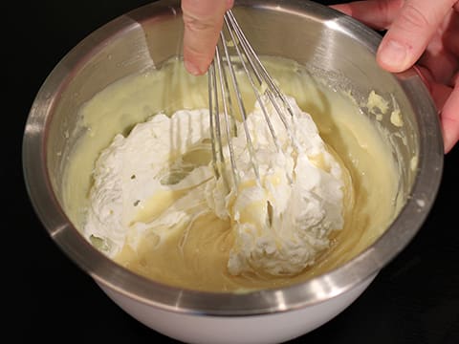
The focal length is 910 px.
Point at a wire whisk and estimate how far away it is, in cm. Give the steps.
Pixel: (230, 92)
Opposite edges: (230, 11), (236, 189)
Size in the image = √((236 − 230)² + (189 − 11)²) = 178 px
Real size ≈ 10.0 cm
Depth = focal length × real size ÷ size in the image = 910 × 10.0 ÷ 178 = 51.1 cm
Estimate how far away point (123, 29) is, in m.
0.497
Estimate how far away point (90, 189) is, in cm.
50.6
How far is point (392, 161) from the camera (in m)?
0.490
